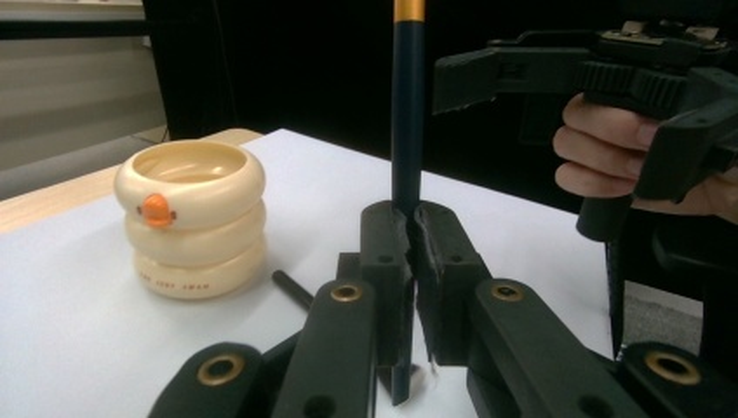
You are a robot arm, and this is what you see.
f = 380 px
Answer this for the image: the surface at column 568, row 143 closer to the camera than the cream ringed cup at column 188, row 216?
Yes.
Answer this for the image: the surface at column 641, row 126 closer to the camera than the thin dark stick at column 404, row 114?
No.
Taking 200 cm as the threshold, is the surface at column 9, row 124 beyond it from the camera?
No.
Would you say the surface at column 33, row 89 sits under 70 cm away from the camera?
No.
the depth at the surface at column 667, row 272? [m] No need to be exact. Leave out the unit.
0.34
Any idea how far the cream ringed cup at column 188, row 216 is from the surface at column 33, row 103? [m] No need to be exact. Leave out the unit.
1.42
